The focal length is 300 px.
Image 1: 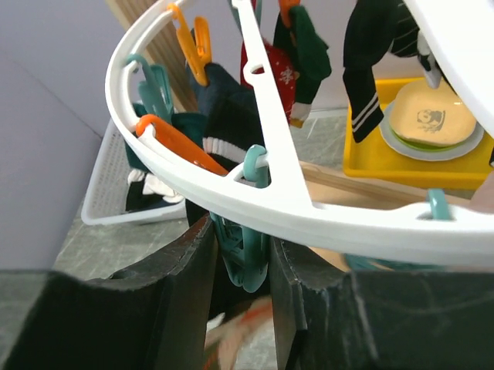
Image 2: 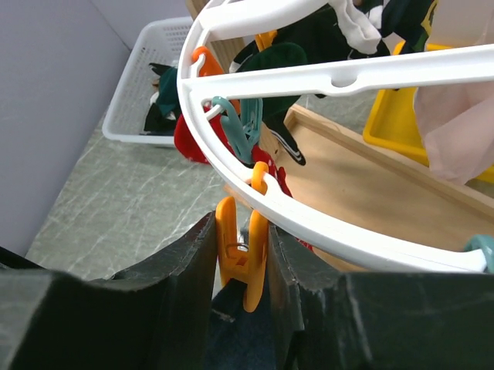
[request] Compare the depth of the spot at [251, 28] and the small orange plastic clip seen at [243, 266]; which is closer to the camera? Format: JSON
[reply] {"answer": "small orange plastic clip seen at [243, 266]"}
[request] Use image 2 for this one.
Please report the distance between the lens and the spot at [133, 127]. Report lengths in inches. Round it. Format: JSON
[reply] {"answer_in": 29}
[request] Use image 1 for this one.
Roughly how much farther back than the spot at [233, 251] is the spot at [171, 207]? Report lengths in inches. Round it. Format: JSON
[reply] {"answer_in": 18}
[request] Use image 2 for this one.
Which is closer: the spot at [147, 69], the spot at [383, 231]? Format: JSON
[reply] {"answer": "spot at [383, 231]"}
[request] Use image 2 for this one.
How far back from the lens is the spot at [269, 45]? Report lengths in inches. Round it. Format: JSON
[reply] {"answer_in": 9}
